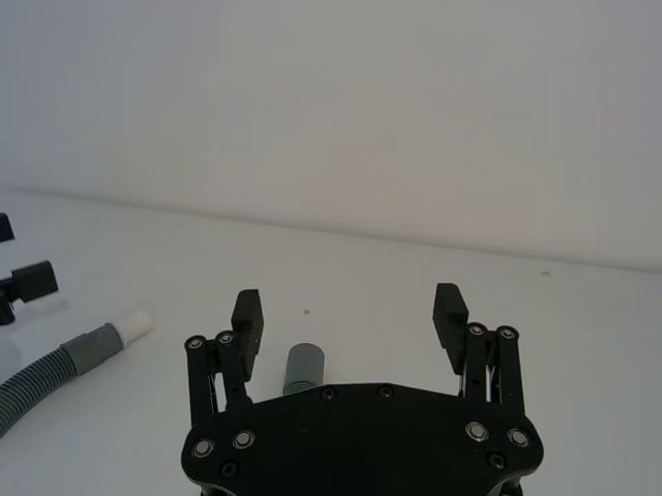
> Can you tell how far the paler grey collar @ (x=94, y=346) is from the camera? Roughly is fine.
290 millimetres
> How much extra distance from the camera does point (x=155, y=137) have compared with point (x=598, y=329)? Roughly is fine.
100 millimetres
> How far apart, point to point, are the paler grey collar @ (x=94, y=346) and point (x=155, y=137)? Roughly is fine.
257 millimetres
